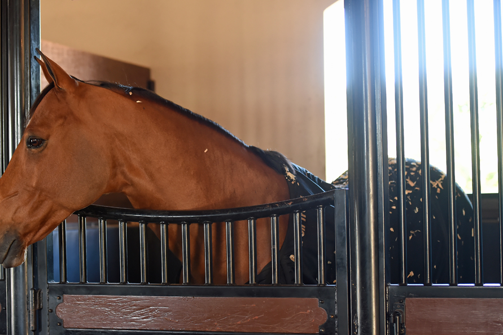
**I'm wondering whether the bay horse at (179, 179) is less wide than 90 centimetres. Reply YES or NO.**
YES

**I'm wondering whether the wooden board at (192, 313) is less wide than 5.3 centimetres. Reply YES or NO.**
NO

**So how far is the wooden board at (192, 313) from the bay horse at (179, 179)? Reply in plain English.**
About 47 centimetres.

**What's the overall length of the wooden board at (192, 313)? Reply in plain English.**
Estimated 90 centimetres.

**Compute the depth of the bay horse at (179, 179) in camera coordinates. Reply in plain English.**
Estimated at 191 centimetres.

